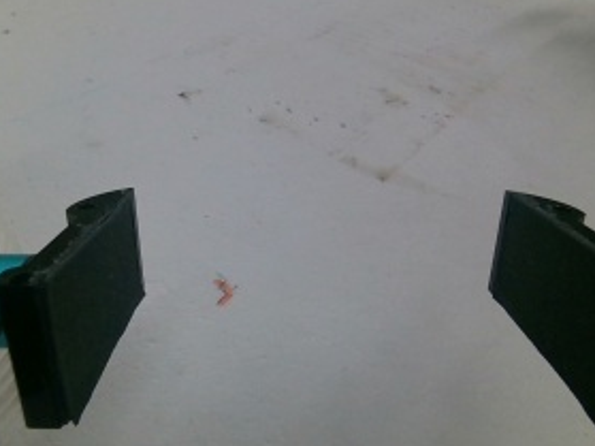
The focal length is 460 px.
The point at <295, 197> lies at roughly nineteen centimetres from the camera.
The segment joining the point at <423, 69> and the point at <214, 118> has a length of fifteen centimetres.
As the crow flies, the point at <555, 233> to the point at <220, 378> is nine centimetres.
